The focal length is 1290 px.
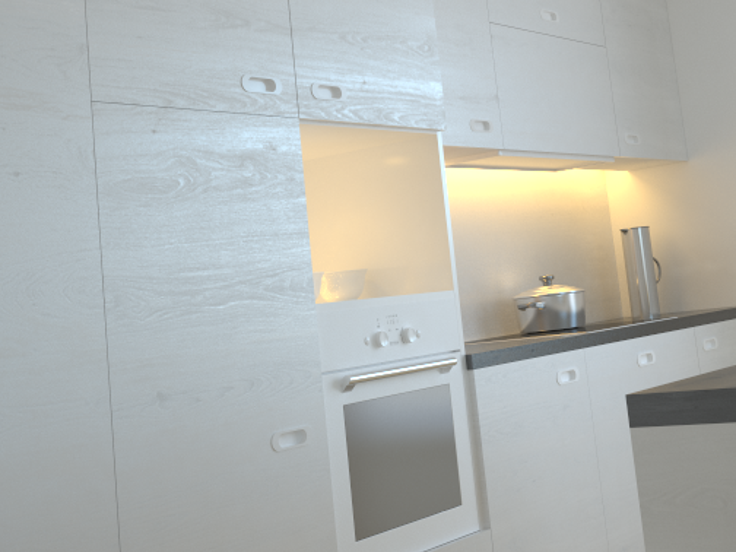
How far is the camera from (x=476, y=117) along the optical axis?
13.0ft

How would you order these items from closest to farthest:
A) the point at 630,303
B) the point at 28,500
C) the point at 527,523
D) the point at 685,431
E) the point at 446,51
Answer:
the point at 685,431 < the point at 28,500 < the point at 527,523 < the point at 446,51 < the point at 630,303

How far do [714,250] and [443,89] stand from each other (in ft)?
5.87

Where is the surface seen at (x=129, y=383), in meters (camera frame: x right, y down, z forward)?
(-0.45, 0.20, 2.57)

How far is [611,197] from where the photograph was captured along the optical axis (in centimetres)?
541

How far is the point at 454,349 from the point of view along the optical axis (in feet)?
11.3

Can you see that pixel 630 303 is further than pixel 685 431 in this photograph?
Yes

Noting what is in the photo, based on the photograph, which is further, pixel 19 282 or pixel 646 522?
pixel 19 282

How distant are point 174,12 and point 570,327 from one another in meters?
2.23

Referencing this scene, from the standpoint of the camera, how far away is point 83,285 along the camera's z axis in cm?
250

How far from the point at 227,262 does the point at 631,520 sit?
1.84 metres

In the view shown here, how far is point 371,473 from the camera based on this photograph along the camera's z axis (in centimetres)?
314

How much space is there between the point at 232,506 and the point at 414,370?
2.19 feet

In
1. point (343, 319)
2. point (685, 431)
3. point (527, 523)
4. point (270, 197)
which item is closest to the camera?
point (685, 431)

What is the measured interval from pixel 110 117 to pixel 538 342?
160 centimetres

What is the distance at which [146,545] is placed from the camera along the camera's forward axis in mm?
2573

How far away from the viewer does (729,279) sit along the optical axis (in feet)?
16.7

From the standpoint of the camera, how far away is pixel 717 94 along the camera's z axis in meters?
5.08

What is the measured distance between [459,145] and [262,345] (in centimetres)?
126

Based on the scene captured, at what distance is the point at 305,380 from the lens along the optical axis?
2957mm

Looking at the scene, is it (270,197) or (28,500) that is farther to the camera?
(270,197)

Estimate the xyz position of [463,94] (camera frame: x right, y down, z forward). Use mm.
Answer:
(291, -554, 3931)

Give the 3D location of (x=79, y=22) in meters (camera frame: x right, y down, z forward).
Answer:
(-0.56, -0.49, 2.54)
